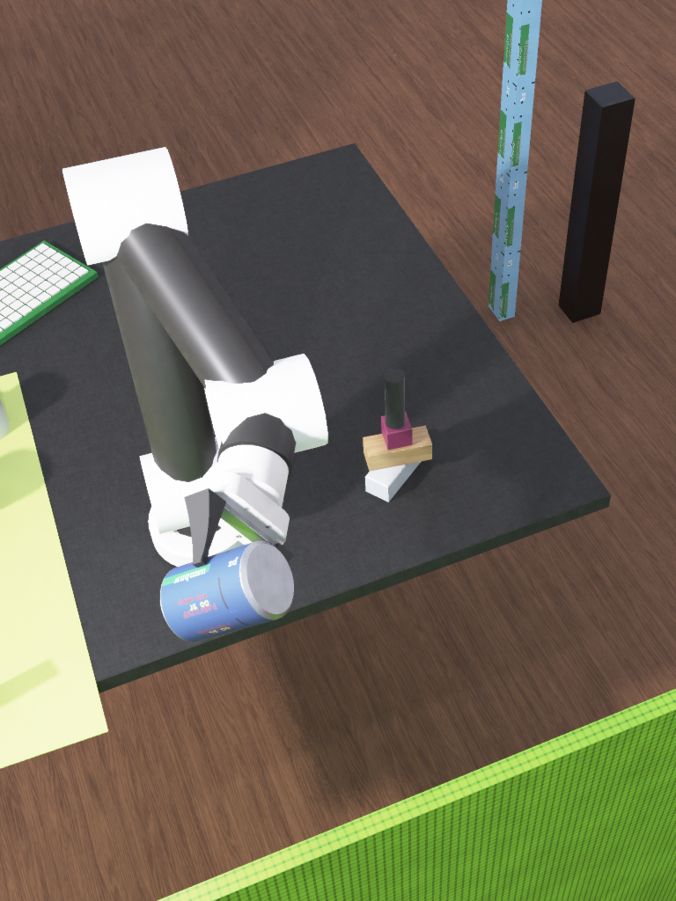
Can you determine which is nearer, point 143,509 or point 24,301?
point 143,509

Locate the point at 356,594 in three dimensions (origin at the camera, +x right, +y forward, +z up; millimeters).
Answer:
(24, 1446, -179)

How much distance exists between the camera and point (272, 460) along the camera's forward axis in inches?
45.40

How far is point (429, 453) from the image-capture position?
1510 millimetres

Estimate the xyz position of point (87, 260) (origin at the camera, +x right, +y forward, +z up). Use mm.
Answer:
(-258, 1198, 196)

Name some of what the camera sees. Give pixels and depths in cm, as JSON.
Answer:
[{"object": "can", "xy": [227, 592], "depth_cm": 104.6}, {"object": "block", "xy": [399, 455], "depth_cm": 150.0}]

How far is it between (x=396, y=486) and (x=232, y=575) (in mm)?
508

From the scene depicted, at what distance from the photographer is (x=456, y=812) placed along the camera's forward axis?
1.143 metres

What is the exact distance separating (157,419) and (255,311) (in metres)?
0.483

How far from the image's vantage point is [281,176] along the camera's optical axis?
1.999 m

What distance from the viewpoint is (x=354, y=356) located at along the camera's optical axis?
1700 millimetres

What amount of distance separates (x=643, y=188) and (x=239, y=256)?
1836mm

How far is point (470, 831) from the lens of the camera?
47.04 inches

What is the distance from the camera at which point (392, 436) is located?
1.475 metres

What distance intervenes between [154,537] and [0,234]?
2138 millimetres

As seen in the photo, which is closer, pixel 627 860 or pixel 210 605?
pixel 210 605

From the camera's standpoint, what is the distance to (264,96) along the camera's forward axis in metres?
3.732
